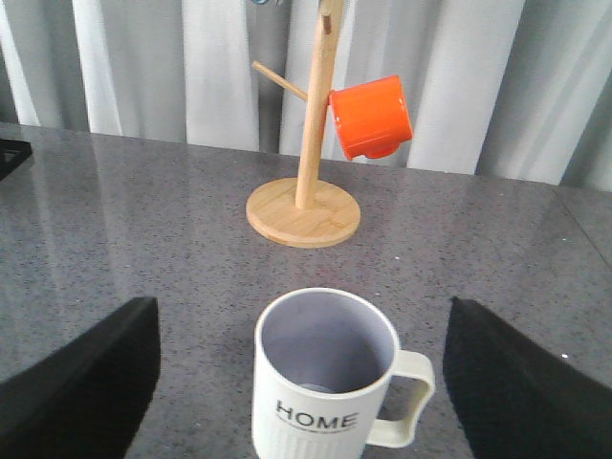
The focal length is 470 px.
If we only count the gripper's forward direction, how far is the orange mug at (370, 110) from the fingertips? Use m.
Roughly 0.355 m.
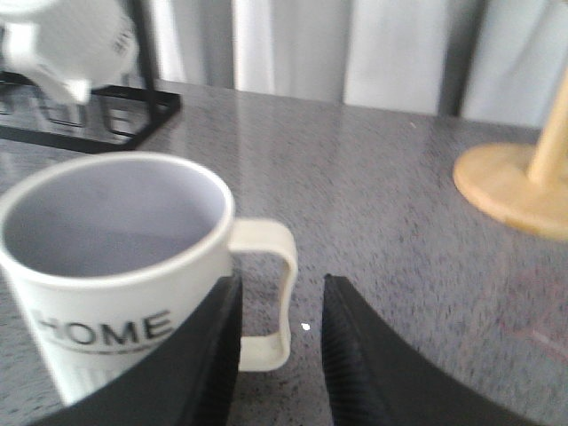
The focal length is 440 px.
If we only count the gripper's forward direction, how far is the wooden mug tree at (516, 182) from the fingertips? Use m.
Roughly 0.243 m.
